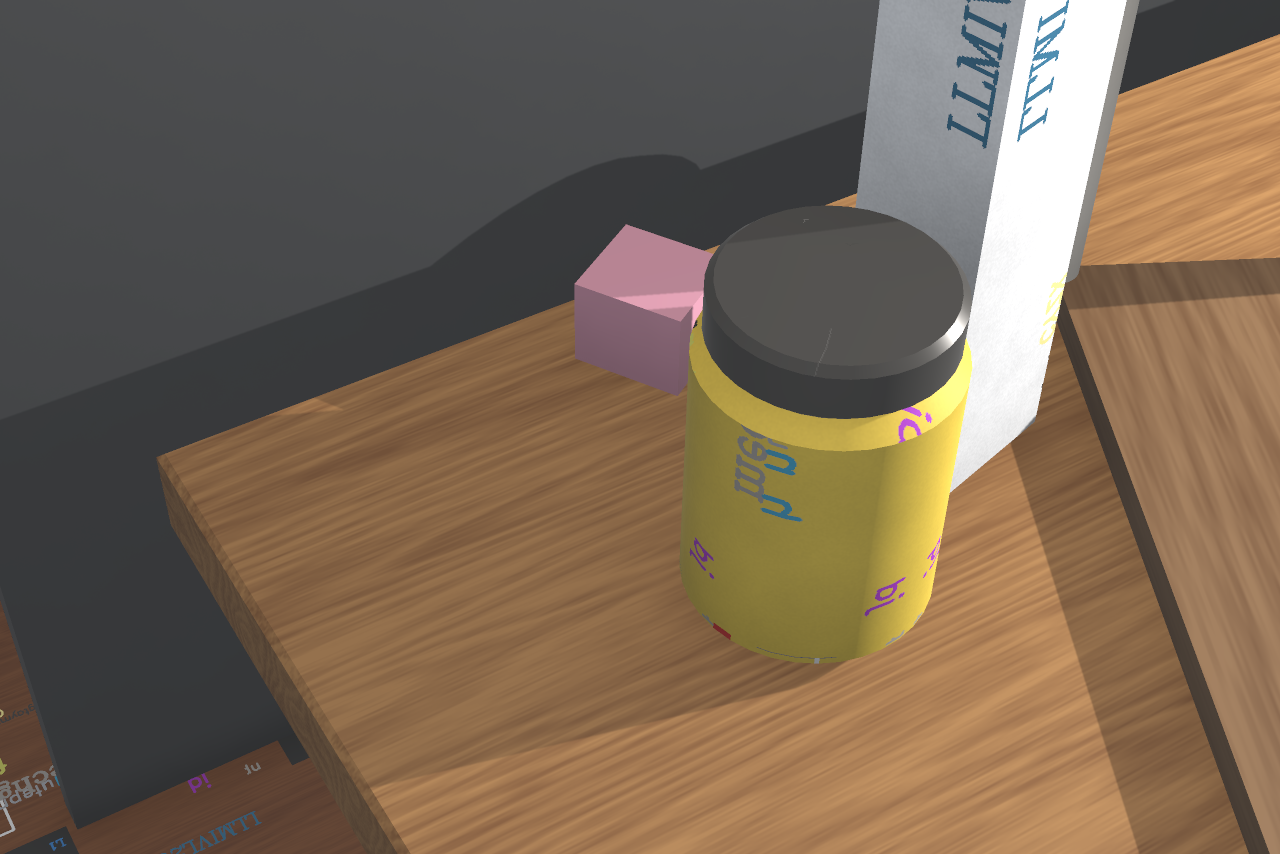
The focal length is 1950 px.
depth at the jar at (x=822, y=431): 41 cm
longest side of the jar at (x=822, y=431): 11 cm
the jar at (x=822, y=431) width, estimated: 6 cm
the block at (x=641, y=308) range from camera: 52 cm
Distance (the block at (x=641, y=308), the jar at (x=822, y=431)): 12 cm
